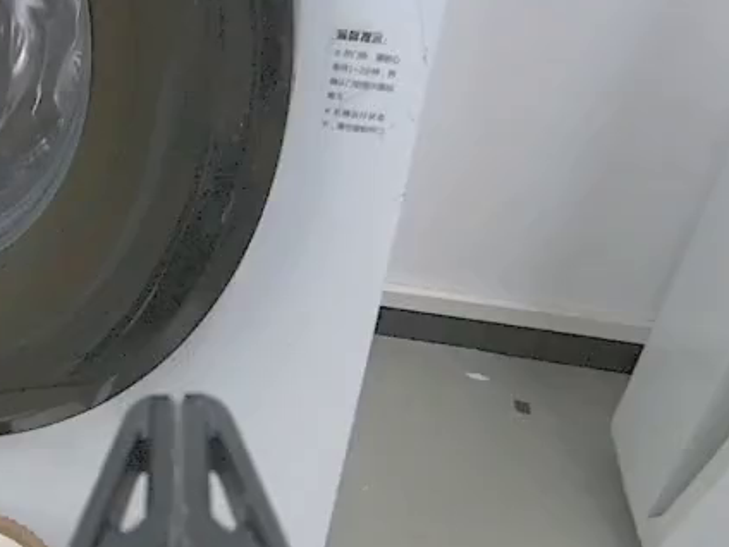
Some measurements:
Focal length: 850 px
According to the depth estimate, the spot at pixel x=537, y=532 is 84.6 cm from the camera.
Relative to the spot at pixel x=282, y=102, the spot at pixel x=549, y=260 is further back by 65.2 cm.
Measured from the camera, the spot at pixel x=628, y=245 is 100.6 cm away.
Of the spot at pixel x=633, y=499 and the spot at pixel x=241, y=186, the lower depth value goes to the spot at pixel x=241, y=186.
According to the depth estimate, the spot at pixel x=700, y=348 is 78.6 cm from the camera.
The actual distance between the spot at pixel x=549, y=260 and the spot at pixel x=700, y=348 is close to 26.0 cm.
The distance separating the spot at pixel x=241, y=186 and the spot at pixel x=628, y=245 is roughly 70.0 cm.
